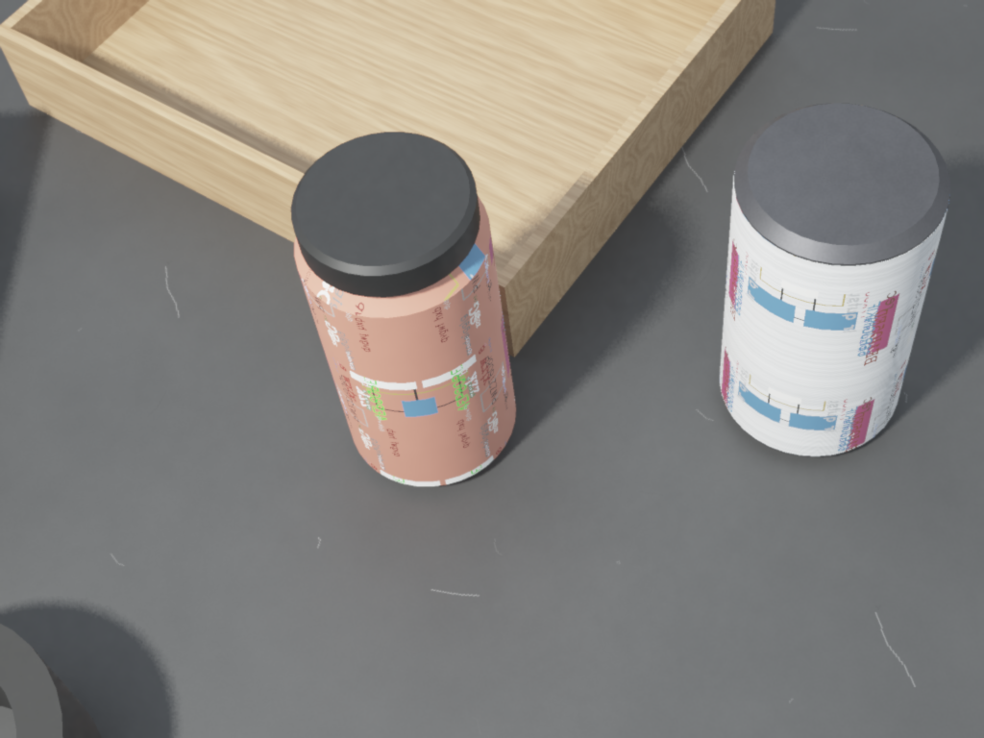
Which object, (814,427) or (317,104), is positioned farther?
(317,104)

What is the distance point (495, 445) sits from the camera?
1.755 ft

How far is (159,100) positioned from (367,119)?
9.9cm

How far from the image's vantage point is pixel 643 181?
1.987 feet

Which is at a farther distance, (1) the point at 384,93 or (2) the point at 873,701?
(1) the point at 384,93

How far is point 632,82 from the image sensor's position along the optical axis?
645 millimetres

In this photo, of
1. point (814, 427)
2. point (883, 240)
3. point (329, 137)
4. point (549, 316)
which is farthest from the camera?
point (329, 137)

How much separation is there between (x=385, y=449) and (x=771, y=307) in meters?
0.146

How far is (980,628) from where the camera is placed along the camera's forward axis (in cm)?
49.4

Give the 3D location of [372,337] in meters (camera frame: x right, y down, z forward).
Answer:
(-0.038, -0.010, 0.460)

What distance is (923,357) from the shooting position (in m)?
0.556

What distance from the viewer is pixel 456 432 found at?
0.511m

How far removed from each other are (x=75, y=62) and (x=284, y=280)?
0.433 ft

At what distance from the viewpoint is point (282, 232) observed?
24.18 inches

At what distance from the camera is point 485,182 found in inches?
24.43

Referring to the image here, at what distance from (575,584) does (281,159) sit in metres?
0.240

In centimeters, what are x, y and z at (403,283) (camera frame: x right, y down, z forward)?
(-2.7, -2.6, 44.0)
